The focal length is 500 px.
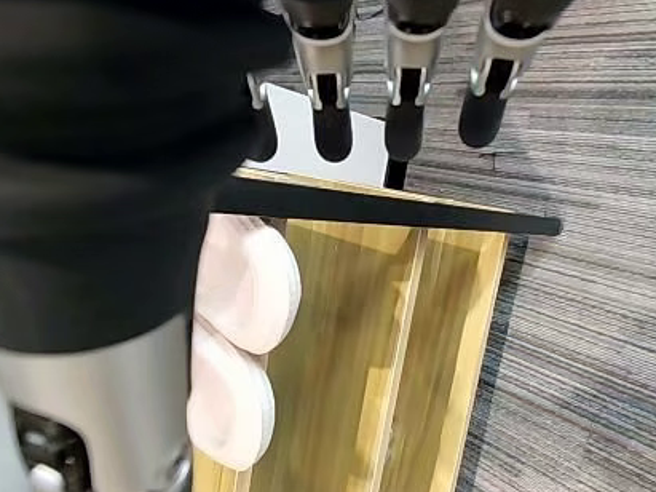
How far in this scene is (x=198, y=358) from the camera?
350mm

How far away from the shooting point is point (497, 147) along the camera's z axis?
0.71 m

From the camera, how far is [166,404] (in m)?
0.06

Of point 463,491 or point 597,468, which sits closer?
point 597,468

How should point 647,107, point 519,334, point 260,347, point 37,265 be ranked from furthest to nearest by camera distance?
point 519,334 → point 647,107 → point 260,347 → point 37,265

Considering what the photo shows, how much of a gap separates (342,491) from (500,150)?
0.48 metres

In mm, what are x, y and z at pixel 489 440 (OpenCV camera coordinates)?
(227, 273, 703)

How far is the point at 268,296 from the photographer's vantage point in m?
0.31

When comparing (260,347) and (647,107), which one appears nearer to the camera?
(260,347)

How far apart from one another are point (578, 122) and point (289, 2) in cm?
62.0

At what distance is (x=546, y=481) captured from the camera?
64.8 centimetres

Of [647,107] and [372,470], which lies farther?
[647,107]

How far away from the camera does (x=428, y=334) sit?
648 mm

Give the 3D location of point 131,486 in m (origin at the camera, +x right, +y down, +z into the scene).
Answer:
(-0.026, 0.032, 0.065)

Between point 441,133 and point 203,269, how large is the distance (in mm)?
516

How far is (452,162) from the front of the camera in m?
0.76

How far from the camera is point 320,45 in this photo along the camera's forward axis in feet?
0.43

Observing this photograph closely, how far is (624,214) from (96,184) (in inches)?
26.14

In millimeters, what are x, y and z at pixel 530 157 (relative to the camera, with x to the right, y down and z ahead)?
(270, -117, 673)

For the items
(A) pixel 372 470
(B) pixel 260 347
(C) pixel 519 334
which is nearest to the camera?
(B) pixel 260 347

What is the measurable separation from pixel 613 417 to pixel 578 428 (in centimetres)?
4.5

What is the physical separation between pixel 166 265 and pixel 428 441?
2.209ft

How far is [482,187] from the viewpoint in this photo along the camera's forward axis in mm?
720
